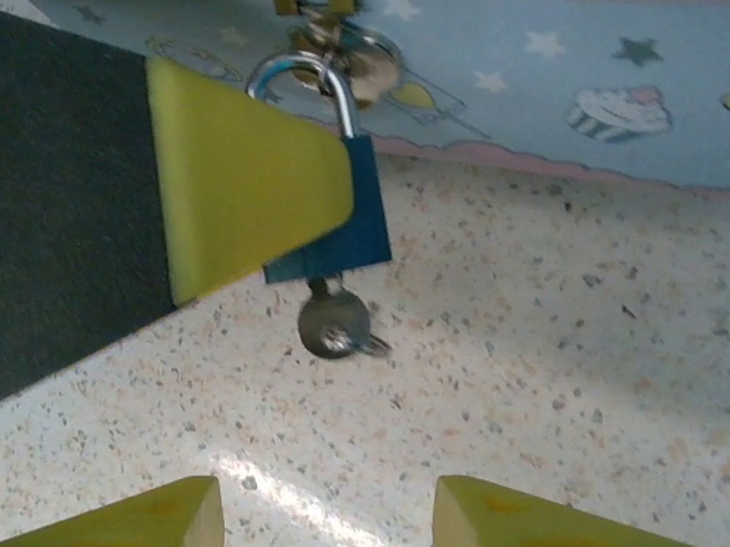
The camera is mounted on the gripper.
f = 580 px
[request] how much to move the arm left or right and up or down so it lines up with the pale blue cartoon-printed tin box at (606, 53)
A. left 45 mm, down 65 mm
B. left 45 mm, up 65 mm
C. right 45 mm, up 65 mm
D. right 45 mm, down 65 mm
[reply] C
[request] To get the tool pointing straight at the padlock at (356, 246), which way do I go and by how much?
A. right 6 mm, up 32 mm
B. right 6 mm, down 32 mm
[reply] A
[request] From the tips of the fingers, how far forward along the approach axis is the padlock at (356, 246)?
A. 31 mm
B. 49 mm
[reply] A
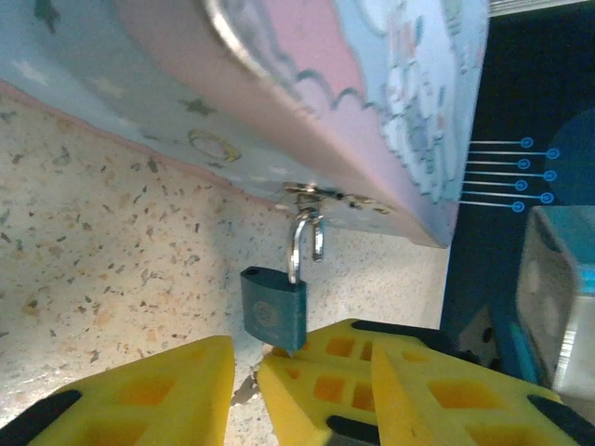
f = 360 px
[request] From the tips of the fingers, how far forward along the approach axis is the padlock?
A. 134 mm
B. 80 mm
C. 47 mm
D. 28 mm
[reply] D
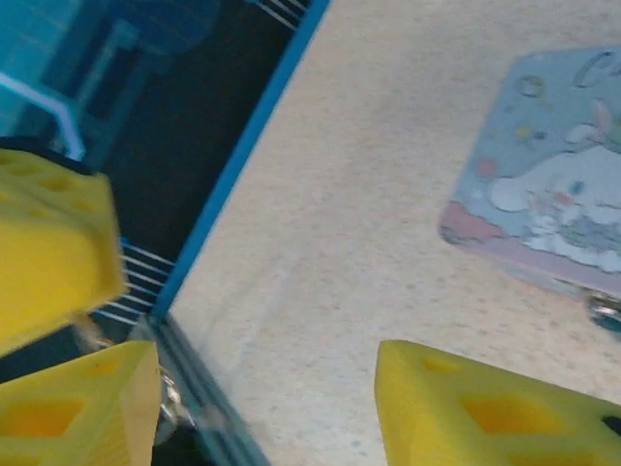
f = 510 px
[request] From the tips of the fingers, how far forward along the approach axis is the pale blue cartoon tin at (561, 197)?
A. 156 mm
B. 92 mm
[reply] A
